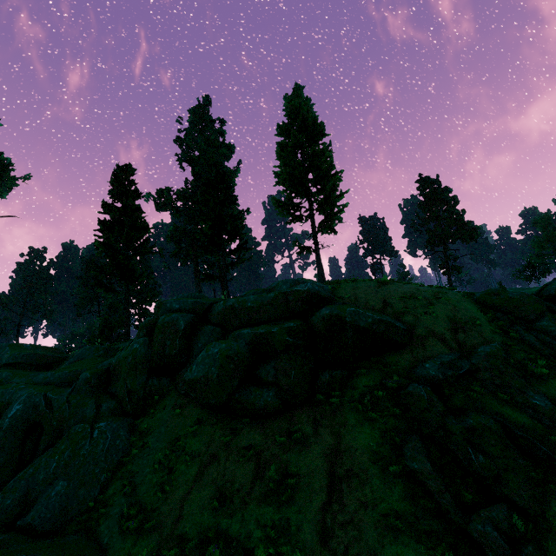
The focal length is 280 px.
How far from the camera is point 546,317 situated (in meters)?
10.7

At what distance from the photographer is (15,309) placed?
233ft

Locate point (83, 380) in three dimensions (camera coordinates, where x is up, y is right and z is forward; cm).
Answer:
(-502, -946, 1355)

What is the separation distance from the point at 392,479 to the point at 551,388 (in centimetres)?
575

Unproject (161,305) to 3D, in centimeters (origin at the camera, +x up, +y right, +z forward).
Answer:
(-137, -586, 1395)

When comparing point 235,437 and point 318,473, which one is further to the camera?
point 235,437

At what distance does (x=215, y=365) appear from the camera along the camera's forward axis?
31.3ft

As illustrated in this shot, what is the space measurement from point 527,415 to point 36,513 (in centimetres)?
1559

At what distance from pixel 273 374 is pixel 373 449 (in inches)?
138

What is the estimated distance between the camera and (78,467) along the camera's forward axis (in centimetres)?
1042

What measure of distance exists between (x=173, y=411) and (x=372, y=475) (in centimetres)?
755

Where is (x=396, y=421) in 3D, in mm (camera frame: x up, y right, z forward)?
(-3956, 3263, 7648)

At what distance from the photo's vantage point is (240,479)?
25.8ft

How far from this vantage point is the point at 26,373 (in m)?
15.5

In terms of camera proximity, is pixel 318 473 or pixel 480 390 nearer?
pixel 318 473

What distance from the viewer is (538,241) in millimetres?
49344

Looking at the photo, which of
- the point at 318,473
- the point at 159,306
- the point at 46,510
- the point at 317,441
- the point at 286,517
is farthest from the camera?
the point at 159,306

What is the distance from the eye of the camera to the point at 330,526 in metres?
6.27

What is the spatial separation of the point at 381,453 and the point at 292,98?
74.7 feet

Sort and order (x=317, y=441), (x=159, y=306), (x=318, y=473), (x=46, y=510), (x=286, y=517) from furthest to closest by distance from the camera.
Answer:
(x=159, y=306) > (x=46, y=510) > (x=317, y=441) > (x=318, y=473) > (x=286, y=517)

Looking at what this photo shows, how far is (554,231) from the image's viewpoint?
47.7 metres

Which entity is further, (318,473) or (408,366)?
(408,366)

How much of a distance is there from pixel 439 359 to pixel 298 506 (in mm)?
5848
